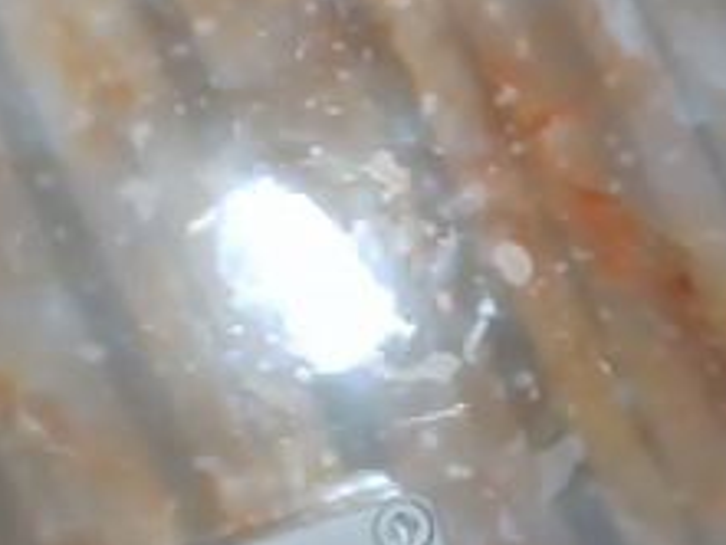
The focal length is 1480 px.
Operator: What depth would a depth sensor at the camera report for the point at x=441, y=457? Report lengths in millimetres. Reply in plain English.
Robot: Approximately 375 millimeters.
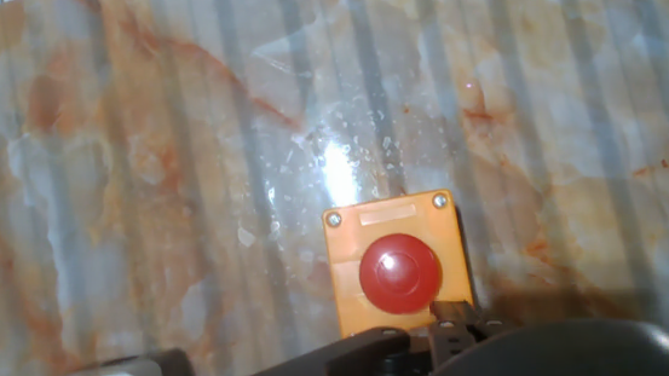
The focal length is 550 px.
Operator: What depth would a depth sensor at the camera report for the point at x=10, y=140? Report lengths in millimetres. Reply in plain English.
Robot: Approximately 396 millimeters.
